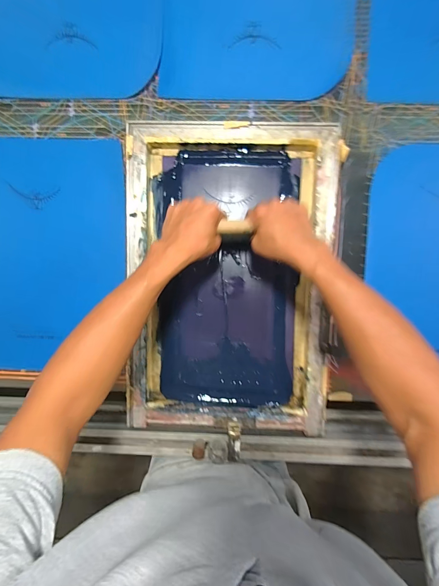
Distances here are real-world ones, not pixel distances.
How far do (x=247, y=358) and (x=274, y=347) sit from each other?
2.30 inches

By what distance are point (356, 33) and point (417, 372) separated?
0.59 meters

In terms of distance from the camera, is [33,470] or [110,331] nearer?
[33,470]

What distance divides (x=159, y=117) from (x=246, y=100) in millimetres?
170

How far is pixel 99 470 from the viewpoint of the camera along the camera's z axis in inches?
51.10

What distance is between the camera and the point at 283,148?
21.13 inches

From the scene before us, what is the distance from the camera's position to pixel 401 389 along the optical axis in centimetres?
28.7

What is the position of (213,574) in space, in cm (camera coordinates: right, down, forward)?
(-0.4, 22.0, 22.3)

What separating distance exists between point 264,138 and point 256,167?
5.0cm

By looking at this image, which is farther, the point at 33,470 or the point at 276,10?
the point at 276,10

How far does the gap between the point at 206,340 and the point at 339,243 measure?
1.065 ft

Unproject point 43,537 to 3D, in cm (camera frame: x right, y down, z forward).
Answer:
(-14.0, 19.3, 22.5)

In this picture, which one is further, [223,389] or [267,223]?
[223,389]

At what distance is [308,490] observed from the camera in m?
1.31

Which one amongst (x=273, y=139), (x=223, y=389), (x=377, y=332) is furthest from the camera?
(x=223, y=389)

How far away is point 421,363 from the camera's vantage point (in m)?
0.28

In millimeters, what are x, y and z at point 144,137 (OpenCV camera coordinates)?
(-138, -285, 523)

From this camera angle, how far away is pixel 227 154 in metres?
0.55

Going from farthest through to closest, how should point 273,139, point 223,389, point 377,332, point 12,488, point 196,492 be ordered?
point 223,389 > point 273,139 > point 196,492 > point 377,332 > point 12,488

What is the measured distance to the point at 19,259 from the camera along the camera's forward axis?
23.40 inches

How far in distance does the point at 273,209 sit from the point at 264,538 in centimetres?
38.1

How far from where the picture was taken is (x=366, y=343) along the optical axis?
12.55 inches

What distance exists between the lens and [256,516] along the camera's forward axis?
32.9cm
